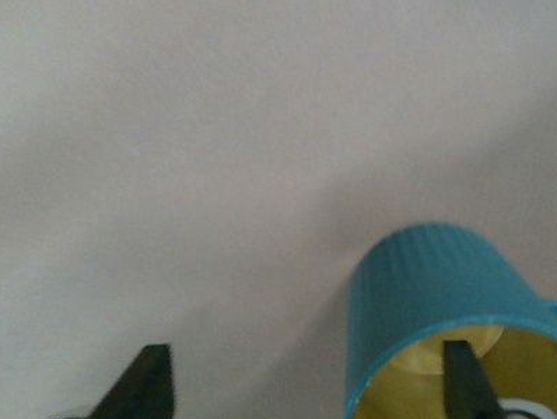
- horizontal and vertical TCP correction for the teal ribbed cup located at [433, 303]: right 4.0 cm / up 1.1 cm
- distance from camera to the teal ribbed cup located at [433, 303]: 17.6 cm
